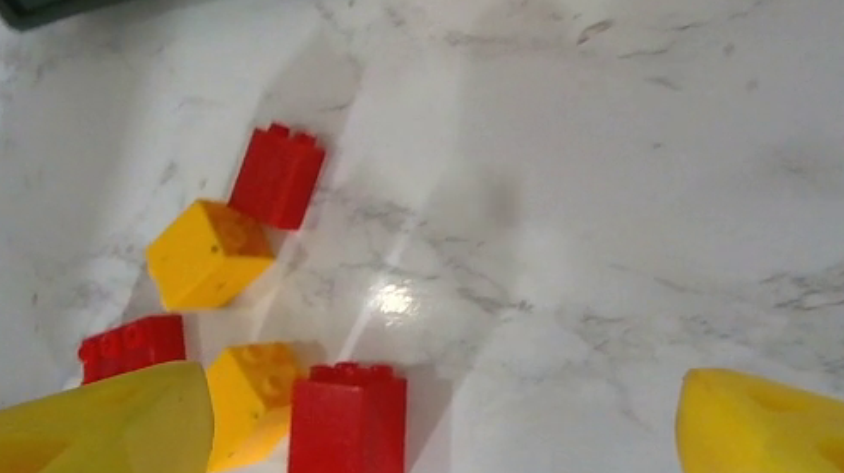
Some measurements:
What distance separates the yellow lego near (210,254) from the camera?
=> 28.0cm
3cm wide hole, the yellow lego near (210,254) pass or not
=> no
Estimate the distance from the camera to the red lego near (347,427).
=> 23.5cm
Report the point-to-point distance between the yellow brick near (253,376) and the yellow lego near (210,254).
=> 5.3cm
